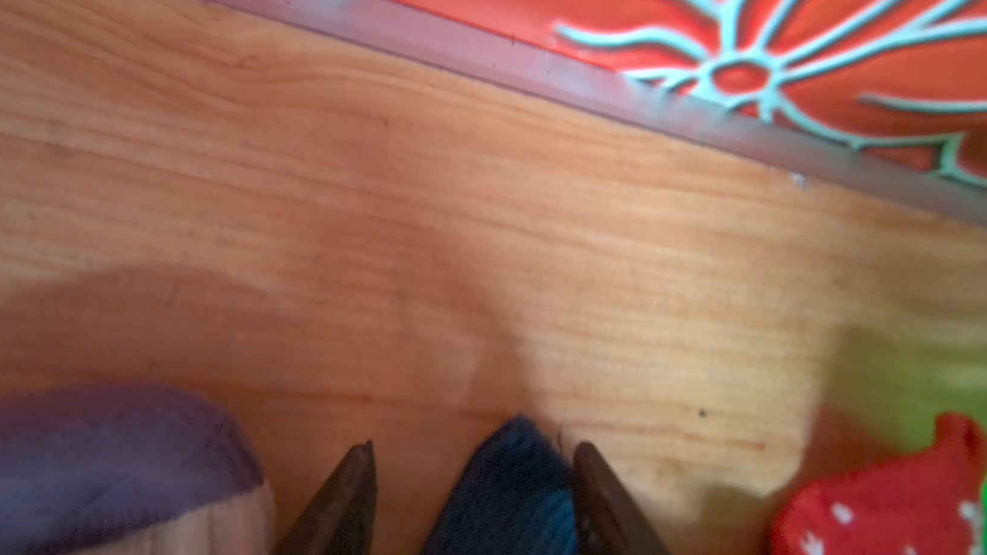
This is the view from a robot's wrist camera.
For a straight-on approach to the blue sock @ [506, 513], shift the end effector 1.0 cm to the right and 1.0 cm down.
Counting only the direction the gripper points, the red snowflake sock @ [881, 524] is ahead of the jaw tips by 0.6 cm.
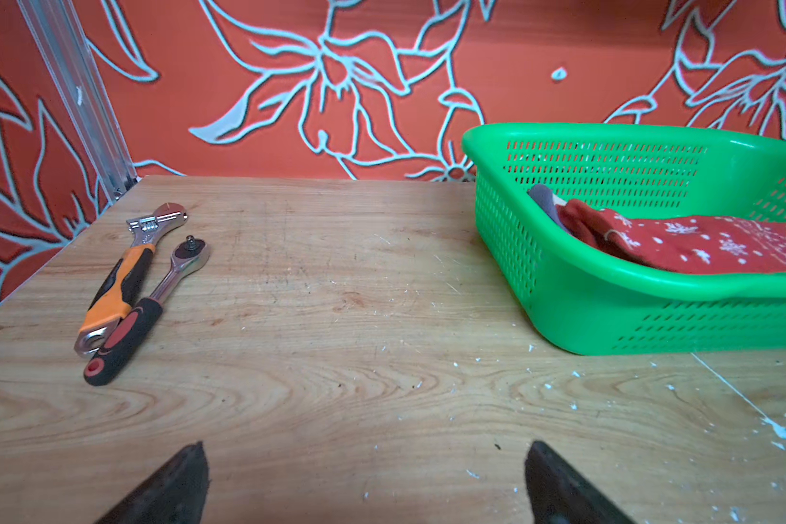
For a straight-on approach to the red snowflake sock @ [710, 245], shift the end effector 25.2 cm to the right and 0.3 cm up.
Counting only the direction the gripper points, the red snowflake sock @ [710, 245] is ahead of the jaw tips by 15.3 cm.
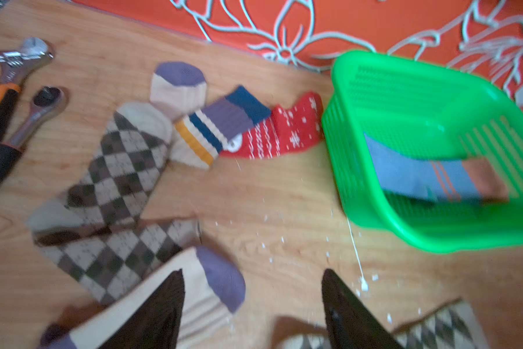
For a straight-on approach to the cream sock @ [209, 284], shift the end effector 4.2 cm to the left and 10.6 cm down.
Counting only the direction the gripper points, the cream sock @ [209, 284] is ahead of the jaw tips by 7.0 cm.
